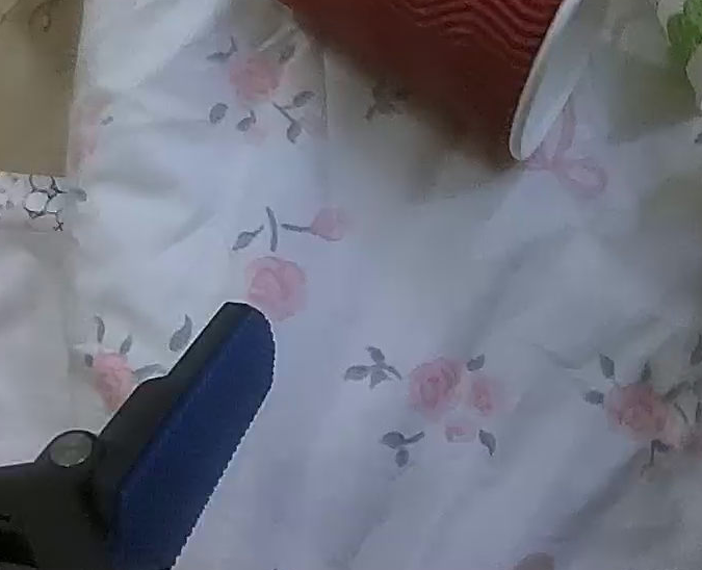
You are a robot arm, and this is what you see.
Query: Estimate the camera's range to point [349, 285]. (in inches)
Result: 8.6
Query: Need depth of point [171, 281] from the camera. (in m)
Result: 0.216
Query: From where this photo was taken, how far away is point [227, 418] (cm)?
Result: 11.0
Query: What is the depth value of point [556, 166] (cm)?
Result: 23.1
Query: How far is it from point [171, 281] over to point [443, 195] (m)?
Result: 0.102
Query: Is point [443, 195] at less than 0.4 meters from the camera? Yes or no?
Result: Yes.
